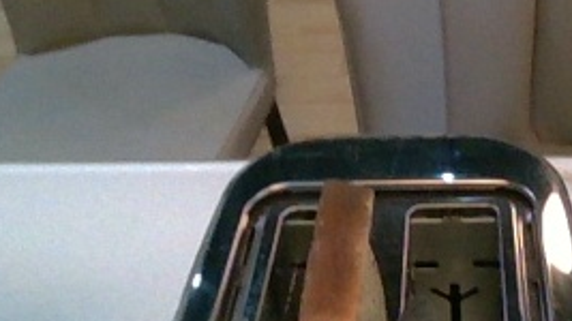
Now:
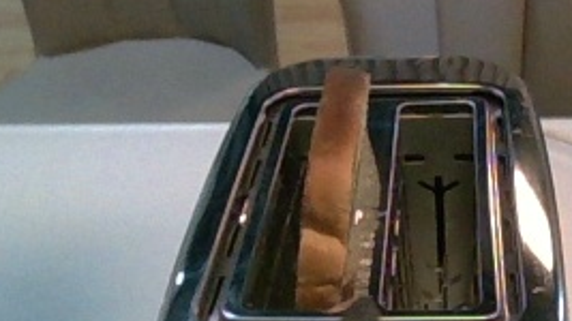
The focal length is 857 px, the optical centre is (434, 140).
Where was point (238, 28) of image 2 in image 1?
[230, 25]
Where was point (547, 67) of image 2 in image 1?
[560, 73]
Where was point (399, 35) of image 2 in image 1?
[401, 41]
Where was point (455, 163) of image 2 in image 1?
[474, 270]
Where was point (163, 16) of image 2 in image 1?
[151, 11]
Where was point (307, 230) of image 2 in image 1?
out of view
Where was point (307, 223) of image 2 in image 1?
out of view
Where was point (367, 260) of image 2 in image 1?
out of view
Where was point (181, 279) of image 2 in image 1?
out of view
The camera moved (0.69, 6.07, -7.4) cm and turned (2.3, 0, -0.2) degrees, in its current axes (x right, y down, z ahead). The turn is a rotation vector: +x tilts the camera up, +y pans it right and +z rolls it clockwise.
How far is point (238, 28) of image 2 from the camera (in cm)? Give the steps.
In image 1: (230, 25)
Lens distortion: small
Without the rotation = (230, 25) rotated by (-2.3, 0, 0.2) degrees = (231, 59)
Shift in y = 59 - 28 = 31 px
Pixels from centre = 59 - 140 = -81 px
Depth = (focal length · move down - pixels from centre · move ahead) / shift = (857 · 6.07 - (-81) · (-7.4)) / 31 = (5201.99 - 599.4) / 31 = 4602.59 / 31 = 148.5 cm
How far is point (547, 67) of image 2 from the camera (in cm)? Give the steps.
In image 1: (560, 73)
Lens distortion: small
Without the rotation = (560, 73) rotated by (-2.3, 0, 0.2) degrees = (560, 108)
Shift in y = 108 - 67 = 41 px
Pixels from centre = 108 - 140 = -32 px
Depth = (focal length · move down - pixels from centre · move ahead) / shift = (857 · 6.07 - (-32) · (-7.4)) / 41 = (5201.99 - 236.8) / 41 = 4965.19 / 41 = 121.1 cm
